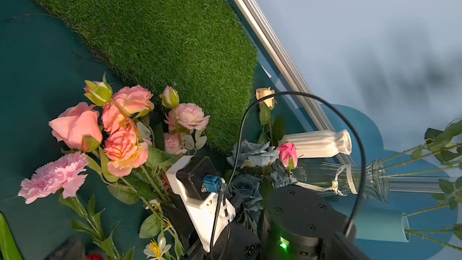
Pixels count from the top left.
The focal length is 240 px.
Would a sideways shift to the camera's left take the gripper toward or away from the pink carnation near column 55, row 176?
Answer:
toward
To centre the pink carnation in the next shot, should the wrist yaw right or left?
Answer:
left
